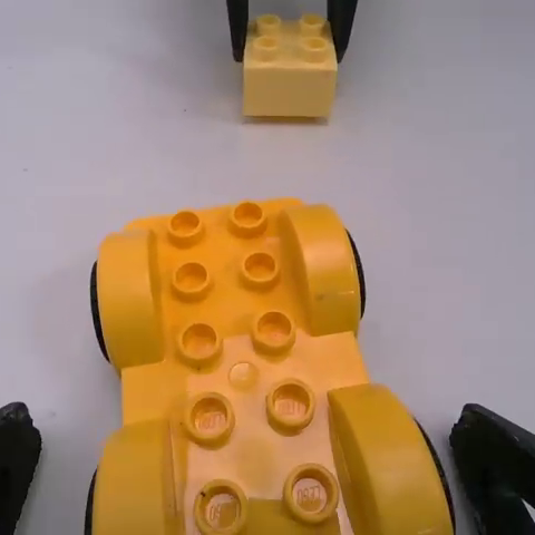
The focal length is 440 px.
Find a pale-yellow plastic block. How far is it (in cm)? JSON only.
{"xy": [289, 56], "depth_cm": 15.3}
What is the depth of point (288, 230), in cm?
10.1
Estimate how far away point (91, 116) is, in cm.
17.2
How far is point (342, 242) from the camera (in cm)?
9.4
